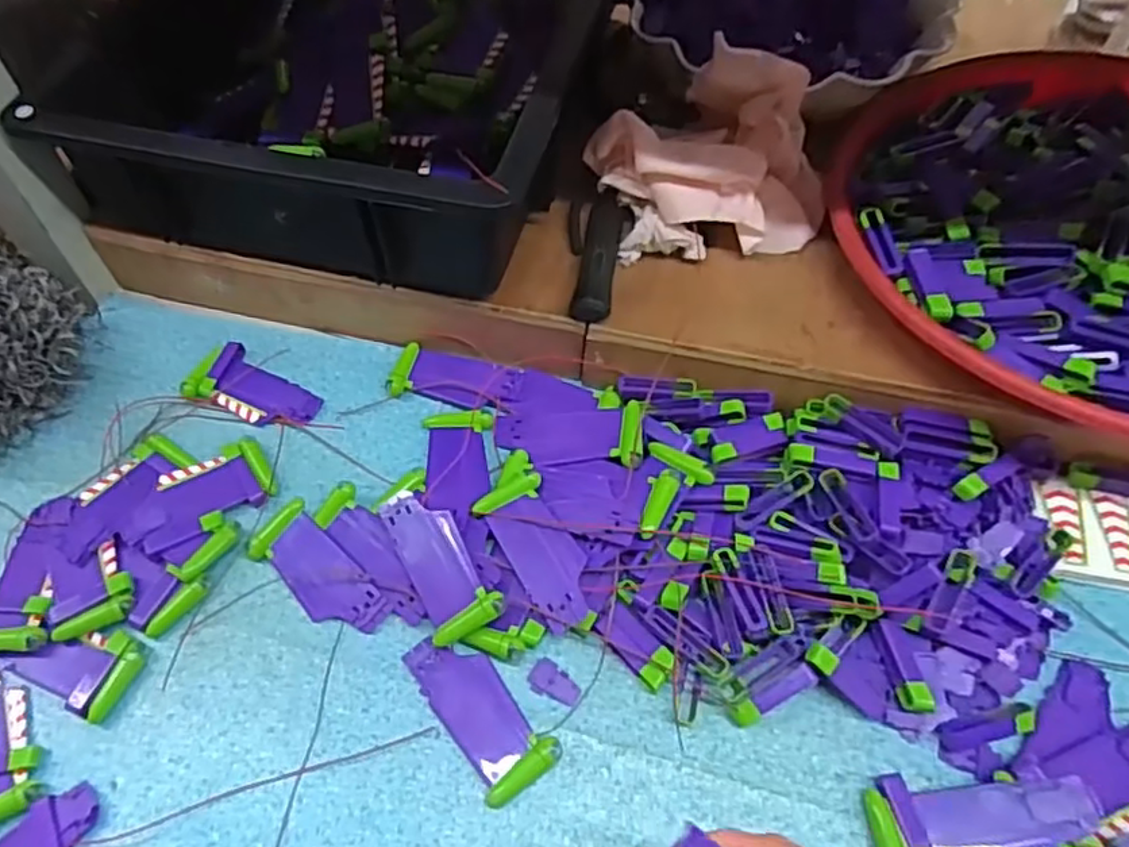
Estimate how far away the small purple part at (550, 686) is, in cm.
39.6
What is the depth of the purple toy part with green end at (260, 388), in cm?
50.5
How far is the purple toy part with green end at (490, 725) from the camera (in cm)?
39.0
